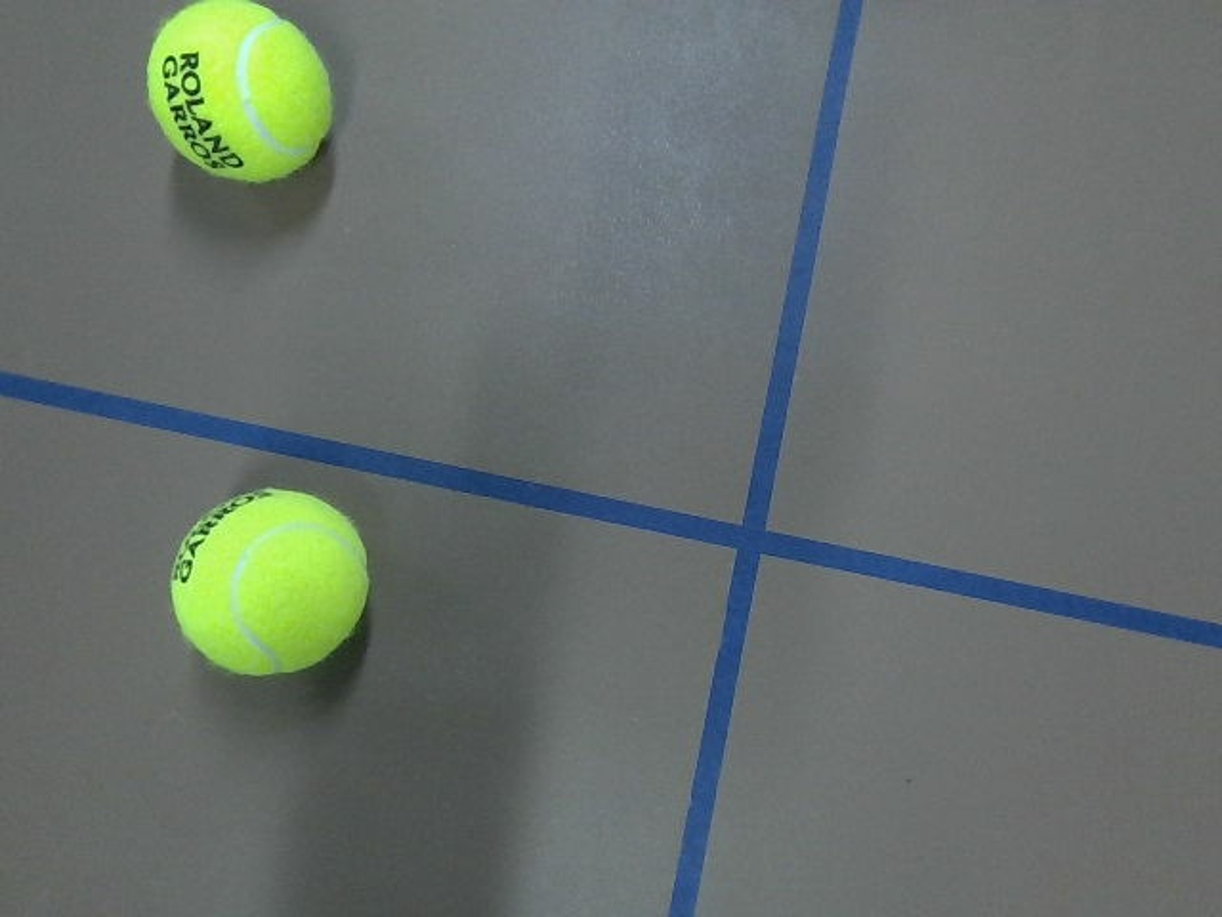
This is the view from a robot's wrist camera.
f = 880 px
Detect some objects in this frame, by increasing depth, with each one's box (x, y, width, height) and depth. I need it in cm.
1. yellow tennis ball: [172, 489, 197, 185]; 30.2 cm
2. yellow tennis ball: [147, 0, 185, 181]; 32.6 cm

